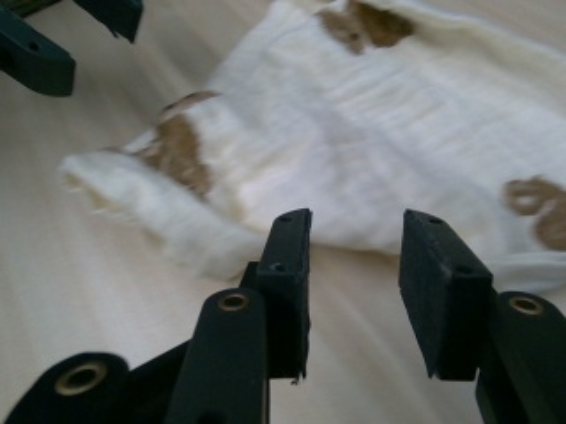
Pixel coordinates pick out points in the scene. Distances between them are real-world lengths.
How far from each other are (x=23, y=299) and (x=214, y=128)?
4.69 inches

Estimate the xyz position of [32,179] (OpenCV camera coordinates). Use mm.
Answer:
(-138, -18, 226)

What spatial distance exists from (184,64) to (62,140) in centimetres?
8.5

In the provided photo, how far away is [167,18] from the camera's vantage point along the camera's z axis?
10.90 inches

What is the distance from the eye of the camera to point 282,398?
14.4cm

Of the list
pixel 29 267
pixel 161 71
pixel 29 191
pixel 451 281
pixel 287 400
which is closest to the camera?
pixel 451 281

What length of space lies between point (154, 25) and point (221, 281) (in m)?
0.20

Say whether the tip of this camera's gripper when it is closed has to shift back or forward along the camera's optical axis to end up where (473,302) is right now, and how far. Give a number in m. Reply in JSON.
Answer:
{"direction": "back", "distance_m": 0.045}

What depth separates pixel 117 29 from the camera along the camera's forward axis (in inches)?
7.20

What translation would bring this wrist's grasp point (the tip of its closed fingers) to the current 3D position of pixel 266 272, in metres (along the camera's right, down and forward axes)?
(-0.022, 0.005, -0.041)

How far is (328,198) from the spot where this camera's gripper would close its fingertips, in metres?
0.05

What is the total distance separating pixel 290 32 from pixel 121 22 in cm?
10.4

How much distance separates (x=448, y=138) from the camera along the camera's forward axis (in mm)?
183

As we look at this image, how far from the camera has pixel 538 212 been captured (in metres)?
0.16

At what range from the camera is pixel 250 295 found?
68 millimetres

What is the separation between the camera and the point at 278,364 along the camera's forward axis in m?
0.07

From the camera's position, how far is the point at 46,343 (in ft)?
0.57

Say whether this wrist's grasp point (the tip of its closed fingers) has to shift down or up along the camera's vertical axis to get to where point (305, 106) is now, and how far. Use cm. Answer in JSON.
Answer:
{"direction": "up", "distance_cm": 6.1}

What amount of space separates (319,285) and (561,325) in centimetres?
10.9

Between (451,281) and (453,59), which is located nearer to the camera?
(451,281)

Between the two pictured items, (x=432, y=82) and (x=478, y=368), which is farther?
(x=432, y=82)

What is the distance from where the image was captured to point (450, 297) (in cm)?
6.7

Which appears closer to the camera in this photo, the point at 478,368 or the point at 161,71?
the point at 478,368

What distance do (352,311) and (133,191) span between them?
94 millimetres

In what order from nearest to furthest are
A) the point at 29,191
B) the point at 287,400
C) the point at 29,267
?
1. the point at 287,400
2. the point at 29,267
3. the point at 29,191

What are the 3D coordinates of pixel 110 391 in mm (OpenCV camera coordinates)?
(-23, 24, 54)

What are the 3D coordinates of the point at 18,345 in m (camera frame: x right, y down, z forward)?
(-0.114, 0.058, 0.177)
